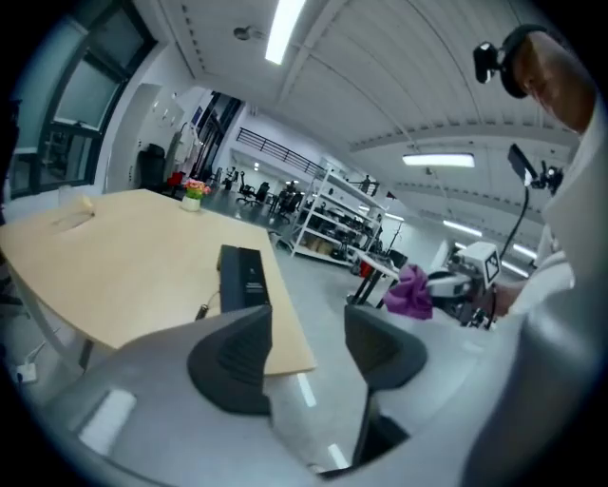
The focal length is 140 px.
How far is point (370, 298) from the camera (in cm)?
236.1
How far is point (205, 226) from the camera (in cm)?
63.1
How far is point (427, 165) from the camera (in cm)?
175.7
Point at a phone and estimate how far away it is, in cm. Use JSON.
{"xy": [242, 277], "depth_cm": 32.7}
